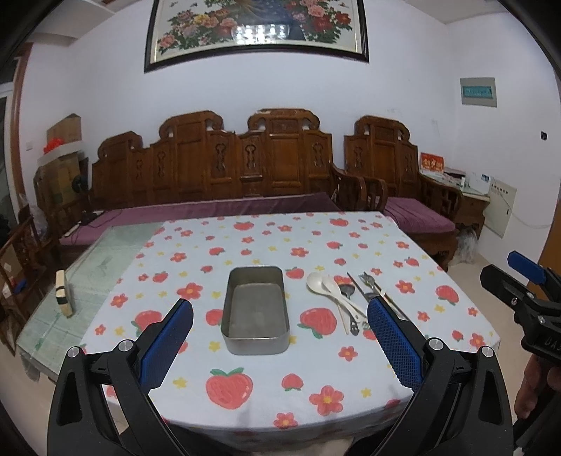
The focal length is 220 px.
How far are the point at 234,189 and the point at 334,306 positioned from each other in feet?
4.078

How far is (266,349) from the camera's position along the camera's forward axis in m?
0.344

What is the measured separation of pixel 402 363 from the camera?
67mm

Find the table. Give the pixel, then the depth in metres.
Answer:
[351,413], 0.241 metres

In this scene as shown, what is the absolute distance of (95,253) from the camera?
2.121 ft

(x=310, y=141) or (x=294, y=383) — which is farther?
(x=310, y=141)

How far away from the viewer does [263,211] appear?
50.94 inches

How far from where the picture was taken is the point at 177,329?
89mm

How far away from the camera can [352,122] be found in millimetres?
1429

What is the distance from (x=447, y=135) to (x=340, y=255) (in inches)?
75.65

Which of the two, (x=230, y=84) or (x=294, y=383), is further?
(x=230, y=84)

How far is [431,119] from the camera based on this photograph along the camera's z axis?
1.373 meters

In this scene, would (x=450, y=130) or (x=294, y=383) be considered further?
(x=450, y=130)

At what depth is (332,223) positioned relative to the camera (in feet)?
2.785

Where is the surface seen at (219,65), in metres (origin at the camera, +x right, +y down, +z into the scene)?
(-0.451, -1.288, 1.178)

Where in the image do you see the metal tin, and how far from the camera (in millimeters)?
[255, 310], 453 millimeters

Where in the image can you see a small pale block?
(64,293)

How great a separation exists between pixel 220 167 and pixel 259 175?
0.954 feet

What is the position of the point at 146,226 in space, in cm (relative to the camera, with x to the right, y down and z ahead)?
(-61.5, -5.4, 85.2)

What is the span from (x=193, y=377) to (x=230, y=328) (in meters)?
0.134
